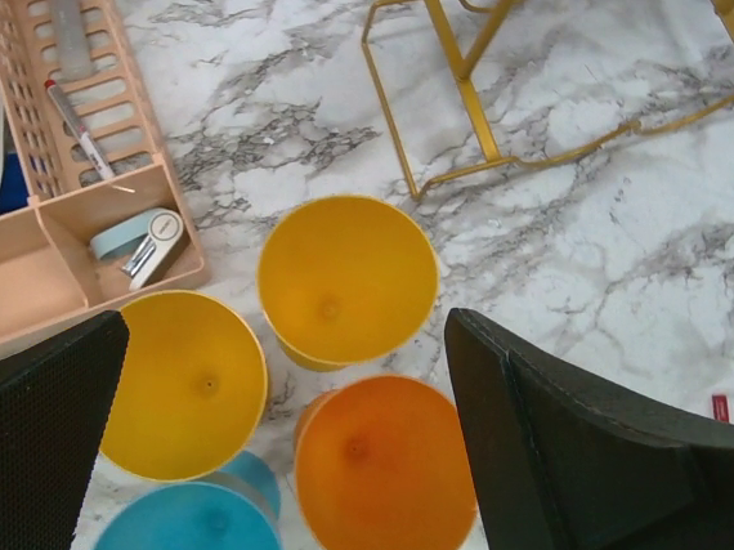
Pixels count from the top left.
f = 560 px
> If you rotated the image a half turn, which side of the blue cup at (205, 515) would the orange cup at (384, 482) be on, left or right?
left
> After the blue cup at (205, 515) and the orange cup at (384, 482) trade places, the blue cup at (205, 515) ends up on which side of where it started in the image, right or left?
right
